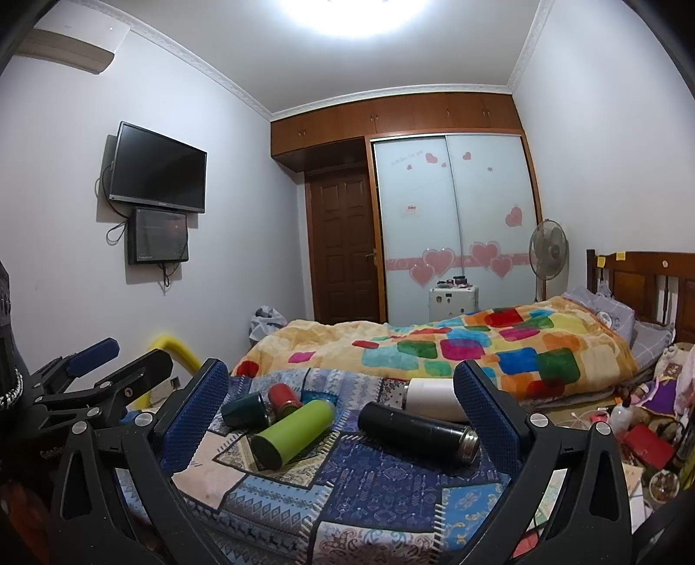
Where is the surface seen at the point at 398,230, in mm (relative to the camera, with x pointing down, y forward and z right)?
(-508, 2284, 516)

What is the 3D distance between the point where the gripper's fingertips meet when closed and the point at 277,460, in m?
0.313

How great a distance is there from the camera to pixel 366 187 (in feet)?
9.538

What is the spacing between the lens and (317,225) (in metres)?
3.134

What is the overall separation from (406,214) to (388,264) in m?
0.476

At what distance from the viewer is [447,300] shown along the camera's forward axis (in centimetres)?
184.5

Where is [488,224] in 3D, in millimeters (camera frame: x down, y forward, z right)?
(-557, 2020, 1289)

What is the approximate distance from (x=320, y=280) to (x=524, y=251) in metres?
2.250

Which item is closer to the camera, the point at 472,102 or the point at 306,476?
the point at 306,476

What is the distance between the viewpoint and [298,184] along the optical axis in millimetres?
3125

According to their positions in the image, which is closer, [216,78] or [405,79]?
[216,78]

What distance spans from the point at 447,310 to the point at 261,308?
143.0 cm

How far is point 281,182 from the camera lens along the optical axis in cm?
274.9

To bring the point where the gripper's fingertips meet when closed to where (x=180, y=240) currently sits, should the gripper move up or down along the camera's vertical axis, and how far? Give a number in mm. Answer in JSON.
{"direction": "up", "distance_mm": 315}

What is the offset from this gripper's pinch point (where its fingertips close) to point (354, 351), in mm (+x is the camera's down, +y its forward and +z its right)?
(171, 735, 48)

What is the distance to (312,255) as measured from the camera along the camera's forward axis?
317.0 cm

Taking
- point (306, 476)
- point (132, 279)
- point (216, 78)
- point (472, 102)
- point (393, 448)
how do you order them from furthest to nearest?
point (472, 102) > point (216, 78) > point (132, 279) > point (393, 448) > point (306, 476)

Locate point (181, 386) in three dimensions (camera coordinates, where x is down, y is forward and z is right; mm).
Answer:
(590, 1339, -950)

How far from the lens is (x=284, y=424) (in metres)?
0.390

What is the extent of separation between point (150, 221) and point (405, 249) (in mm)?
1949

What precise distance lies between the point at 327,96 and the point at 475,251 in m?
2.062

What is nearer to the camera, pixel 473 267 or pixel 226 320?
pixel 226 320

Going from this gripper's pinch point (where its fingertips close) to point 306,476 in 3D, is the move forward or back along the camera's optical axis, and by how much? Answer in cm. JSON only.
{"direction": "forward", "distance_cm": 19.8}

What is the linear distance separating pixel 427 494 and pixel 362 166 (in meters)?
3.130

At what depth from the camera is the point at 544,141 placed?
1.446 meters

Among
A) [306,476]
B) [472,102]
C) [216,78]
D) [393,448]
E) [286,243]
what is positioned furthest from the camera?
[286,243]

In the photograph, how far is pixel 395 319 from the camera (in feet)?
7.739
